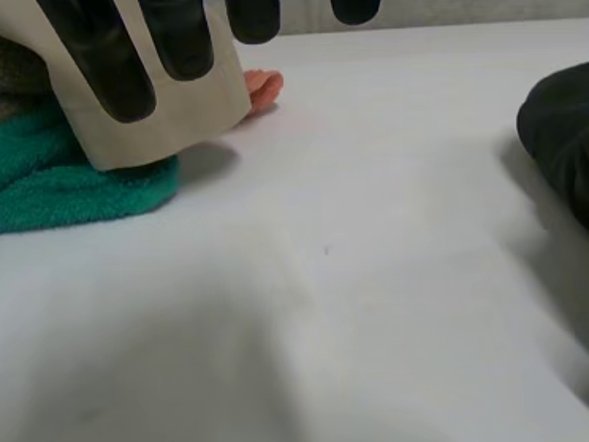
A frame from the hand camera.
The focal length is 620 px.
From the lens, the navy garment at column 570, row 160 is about 0.280 m away.
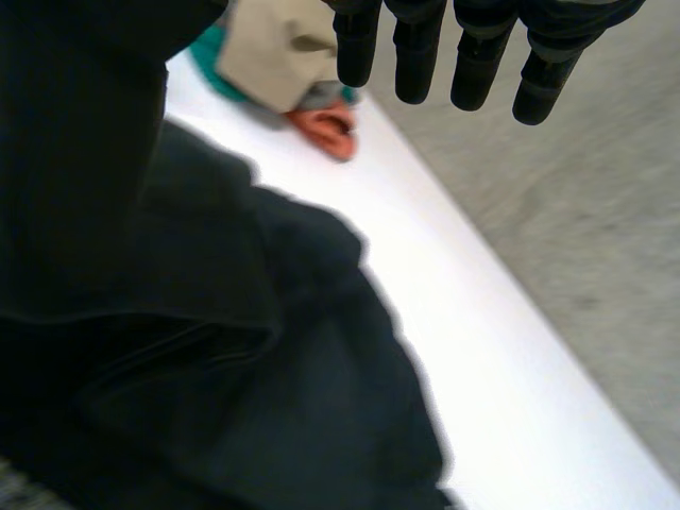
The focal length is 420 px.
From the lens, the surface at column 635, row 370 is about 0.635 m away.
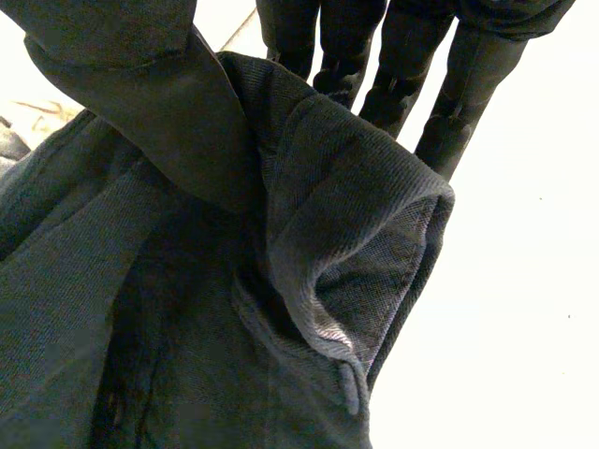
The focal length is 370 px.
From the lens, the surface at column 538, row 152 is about 0.657 m away.
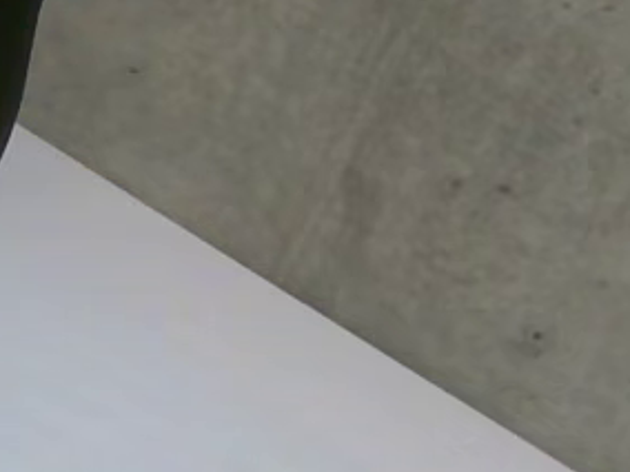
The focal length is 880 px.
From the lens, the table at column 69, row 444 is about 0.463 m away.
